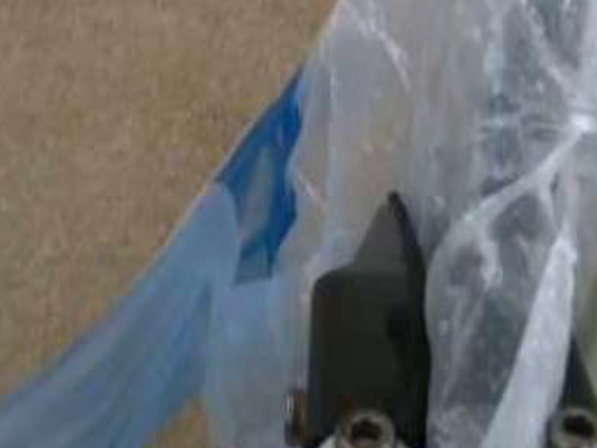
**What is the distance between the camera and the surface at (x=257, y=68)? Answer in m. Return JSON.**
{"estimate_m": 0.480}

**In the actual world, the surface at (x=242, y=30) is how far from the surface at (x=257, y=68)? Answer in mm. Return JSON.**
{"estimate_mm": 23}

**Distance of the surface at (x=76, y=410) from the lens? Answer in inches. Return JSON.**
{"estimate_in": 14.7}

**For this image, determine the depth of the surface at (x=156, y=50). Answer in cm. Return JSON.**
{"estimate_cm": 47.1}

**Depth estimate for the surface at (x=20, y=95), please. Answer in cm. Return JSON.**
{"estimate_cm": 44.0}

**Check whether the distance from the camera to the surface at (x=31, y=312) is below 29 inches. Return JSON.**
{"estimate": true}

